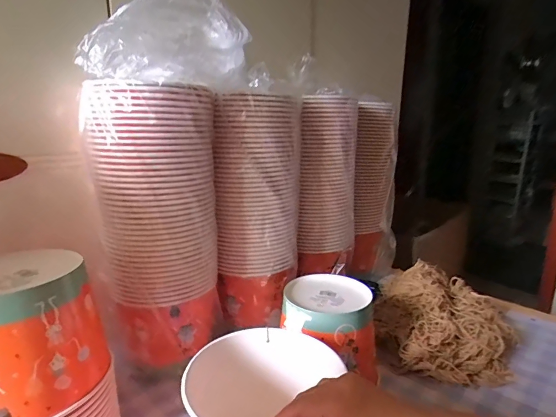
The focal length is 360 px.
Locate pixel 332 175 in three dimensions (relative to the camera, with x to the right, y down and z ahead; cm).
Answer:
(10.5, -6.4, 68.3)

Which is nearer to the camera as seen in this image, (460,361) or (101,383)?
(101,383)

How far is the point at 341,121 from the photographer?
2.158 feet

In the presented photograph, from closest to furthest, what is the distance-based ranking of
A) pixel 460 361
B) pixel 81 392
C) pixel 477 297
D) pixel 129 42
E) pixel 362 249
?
pixel 81 392, pixel 129 42, pixel 460 361, pixel 477 297, pixel 362 249

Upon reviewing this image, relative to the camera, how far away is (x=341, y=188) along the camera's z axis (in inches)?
27.37

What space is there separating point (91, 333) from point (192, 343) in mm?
187

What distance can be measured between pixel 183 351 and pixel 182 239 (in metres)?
0.18

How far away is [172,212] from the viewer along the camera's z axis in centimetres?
47.4

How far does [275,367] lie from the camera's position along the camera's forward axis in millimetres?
436

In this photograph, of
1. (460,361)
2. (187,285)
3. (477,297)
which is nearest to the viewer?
(187,285)

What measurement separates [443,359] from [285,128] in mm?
434

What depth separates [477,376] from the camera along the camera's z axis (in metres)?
0.55

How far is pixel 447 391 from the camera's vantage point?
1.720ft

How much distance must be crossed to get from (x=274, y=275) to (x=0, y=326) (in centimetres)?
38.6

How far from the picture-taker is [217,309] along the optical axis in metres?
0.57

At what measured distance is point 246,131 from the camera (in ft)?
1.75

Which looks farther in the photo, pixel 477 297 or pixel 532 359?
pixel 477 297

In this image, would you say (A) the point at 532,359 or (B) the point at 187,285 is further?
(A) the point at 532,359

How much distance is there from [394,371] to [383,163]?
0.45 metres

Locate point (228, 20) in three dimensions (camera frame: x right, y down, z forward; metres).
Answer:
(-0.071, -0.271, 0.515)

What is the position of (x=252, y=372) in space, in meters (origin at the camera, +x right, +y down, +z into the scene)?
(-0.031, 0.196, 0.428)

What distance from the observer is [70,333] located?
1.192ft

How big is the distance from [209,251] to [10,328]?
0.26 meters
